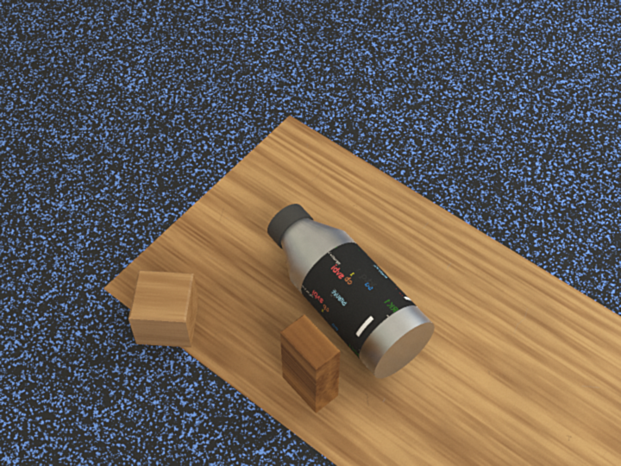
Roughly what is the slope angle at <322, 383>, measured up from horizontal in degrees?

90°

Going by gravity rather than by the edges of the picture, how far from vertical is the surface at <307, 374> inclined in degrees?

0°

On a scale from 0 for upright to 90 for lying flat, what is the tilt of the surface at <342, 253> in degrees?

79°

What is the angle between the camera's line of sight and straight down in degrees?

35°

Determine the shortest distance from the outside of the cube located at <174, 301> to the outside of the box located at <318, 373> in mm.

64 mm

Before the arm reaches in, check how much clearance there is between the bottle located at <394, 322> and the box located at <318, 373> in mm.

20 mm

